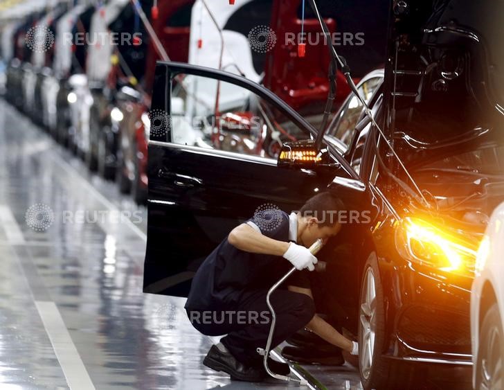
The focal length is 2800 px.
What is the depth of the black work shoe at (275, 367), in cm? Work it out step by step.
Edge pixels: (260, 361), (290, 372)
True size parallel to the image plane ~ 17.7 cm
Apparent size = sqrt((290 - 260)**2 + (372 - 361)**2) = 32 px
Distance from the camera = focal length * true size / apparent size = 2800 * 17.7 / 32 = 1548.8 cm
